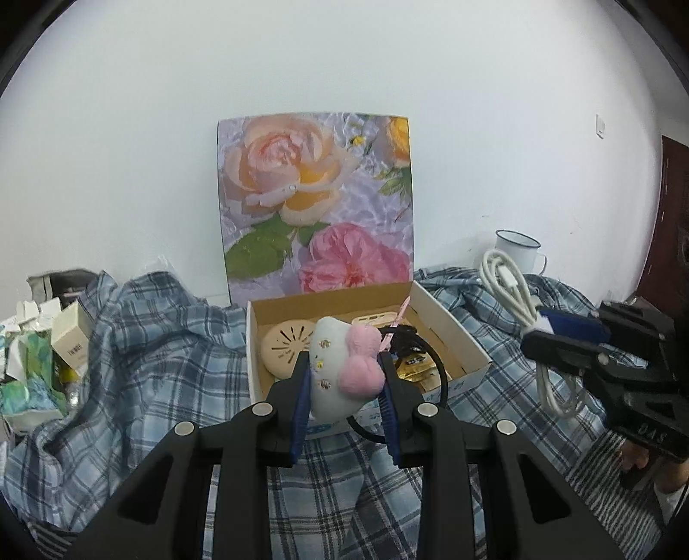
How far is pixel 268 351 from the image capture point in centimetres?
26.7

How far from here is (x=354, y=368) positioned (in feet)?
0.32

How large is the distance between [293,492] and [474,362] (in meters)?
0.23

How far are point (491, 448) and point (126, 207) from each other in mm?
504

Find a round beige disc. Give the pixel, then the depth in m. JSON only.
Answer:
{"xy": [284, 349], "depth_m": 0.272}

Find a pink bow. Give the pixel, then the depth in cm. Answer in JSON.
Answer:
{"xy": [361, 374], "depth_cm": 9.5}

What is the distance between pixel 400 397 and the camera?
89mm

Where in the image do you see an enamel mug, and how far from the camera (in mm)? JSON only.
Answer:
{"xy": [516, 254], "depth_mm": 435}

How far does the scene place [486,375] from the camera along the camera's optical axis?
27.4 cm

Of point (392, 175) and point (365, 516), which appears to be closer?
point (365, 516)

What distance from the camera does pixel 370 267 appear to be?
1.339 ft

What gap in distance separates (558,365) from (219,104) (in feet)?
1.55

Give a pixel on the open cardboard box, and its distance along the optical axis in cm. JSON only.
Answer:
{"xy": [456, 332], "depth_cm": 30.0}

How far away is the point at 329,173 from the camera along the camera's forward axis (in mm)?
356

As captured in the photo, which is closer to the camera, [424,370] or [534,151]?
[424,370]

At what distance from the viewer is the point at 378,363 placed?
0.366 ft

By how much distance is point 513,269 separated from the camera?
13.7 centimetres

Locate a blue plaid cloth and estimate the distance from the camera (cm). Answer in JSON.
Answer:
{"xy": [151, 345], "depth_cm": 26.6}

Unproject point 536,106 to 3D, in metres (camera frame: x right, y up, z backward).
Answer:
(0.482, 0.462, -0.406)

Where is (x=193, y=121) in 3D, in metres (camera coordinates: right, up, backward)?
(-0.225, 0.253, -0.288)

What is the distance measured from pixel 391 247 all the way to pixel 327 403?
0.34 m

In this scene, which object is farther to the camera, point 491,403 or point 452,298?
point 452,298
